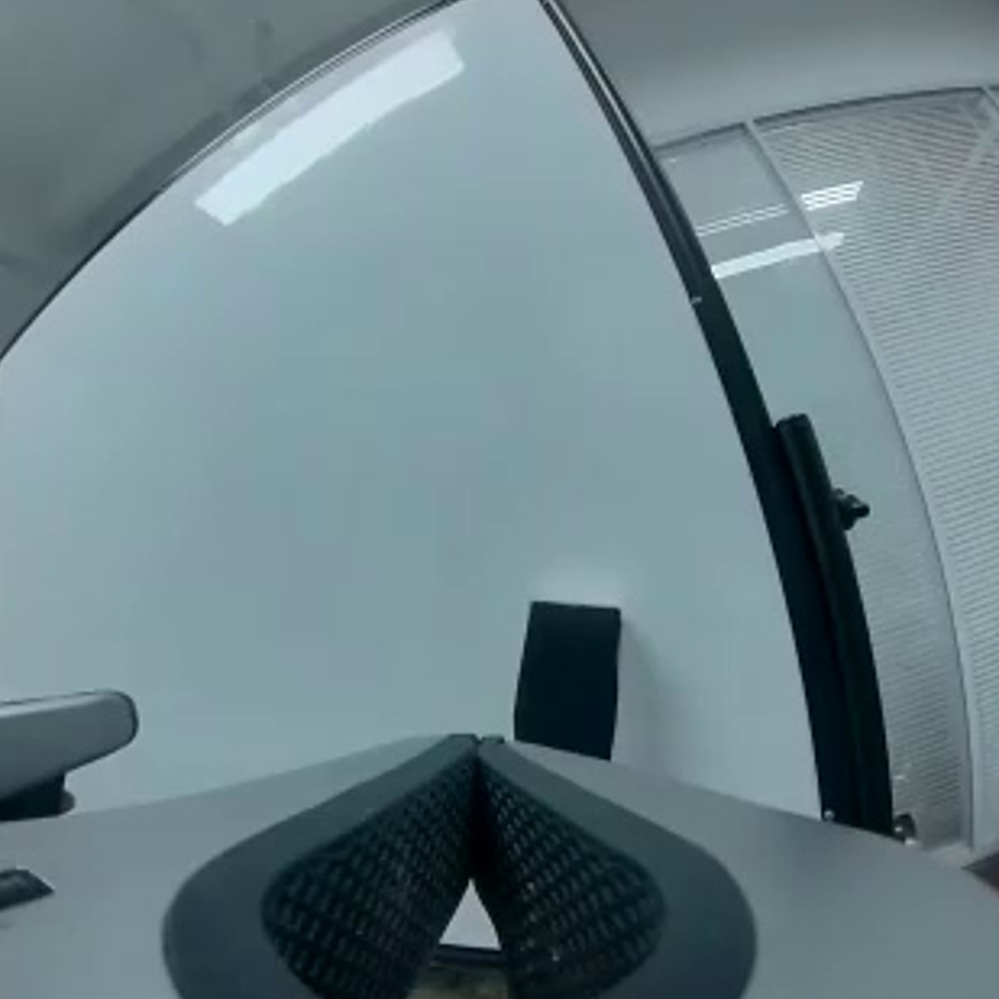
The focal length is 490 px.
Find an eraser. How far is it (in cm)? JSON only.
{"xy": [567, 674], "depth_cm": 24.8}
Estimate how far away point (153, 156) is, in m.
1.797
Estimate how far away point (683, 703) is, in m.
0.251
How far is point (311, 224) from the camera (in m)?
0.414
